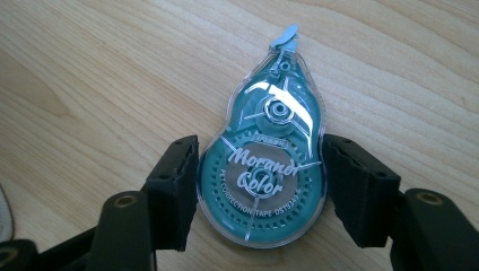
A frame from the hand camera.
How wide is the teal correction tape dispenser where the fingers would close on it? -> 3.8 cm
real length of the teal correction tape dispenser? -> 6.5 cm
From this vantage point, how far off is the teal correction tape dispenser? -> 8.3 cm
